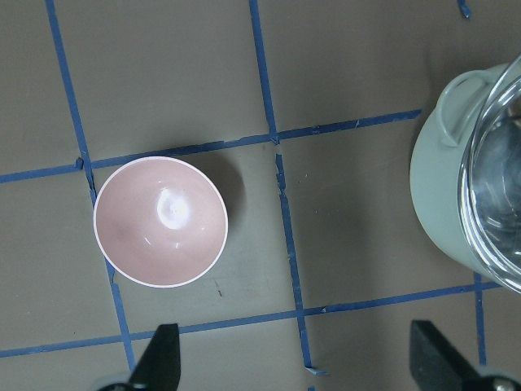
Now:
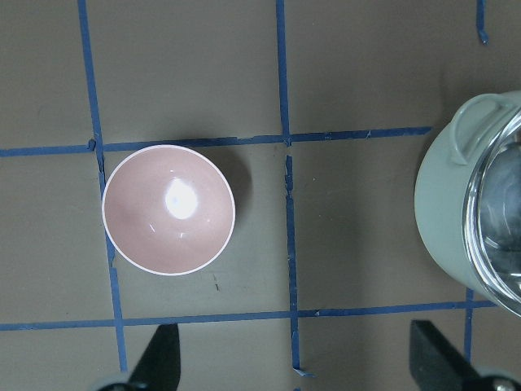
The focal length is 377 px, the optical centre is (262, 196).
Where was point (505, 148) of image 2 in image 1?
[499, 124]
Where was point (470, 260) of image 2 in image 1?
[470, 243]
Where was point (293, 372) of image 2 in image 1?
[305, 371]
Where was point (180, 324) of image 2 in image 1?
[187, 333]
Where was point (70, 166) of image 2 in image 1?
[60, 187]
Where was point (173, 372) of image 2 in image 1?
on the gripper
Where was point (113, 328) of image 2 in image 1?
[121, 344]
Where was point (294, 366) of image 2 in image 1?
[306, 365]
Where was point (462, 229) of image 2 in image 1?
[459, 212]
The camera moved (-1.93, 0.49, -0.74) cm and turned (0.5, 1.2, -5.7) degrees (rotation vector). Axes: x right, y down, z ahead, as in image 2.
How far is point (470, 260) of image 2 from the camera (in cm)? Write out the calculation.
Same point in image 1: (470, 243)
Lens distortion: small
Corrected for the turn = (470, 243) rotated by (-0.5, -1.2, 5.7) degrees = (454, 266)
Parallax in x = 454 - 470 = -16 px
Pixels from centre = 454 - 262 = 192 px
Depth = (focal length * move right - pixels from centre * move ahead) / parallax = (377 * (-1.93) - 192 * (-0.74)) / (-16) = (-727.61 - (-142.08)) / (-16) = -585.53 / (-16) = 36.6 cm
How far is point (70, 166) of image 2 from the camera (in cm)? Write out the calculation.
Same point in image 1: (60, 187)
Lens distortion: small
Corrected for the turn = (60, 187) rotated by (-0.5, -1.2, 5.7) degrees = (52, 170)
Parallax in x = 52 - 70 = -18 px
Pixels from centre = 52 - 262 = -210 px
Depth = (focal length * move right - pixels from centre * move ahead) / parallax = (377 * (-1.93) - (-210) * (-0.74)) / (-18) = (-727.61 - 155.4) / (-18) = -883.01 / (-18) = 49.1 cm
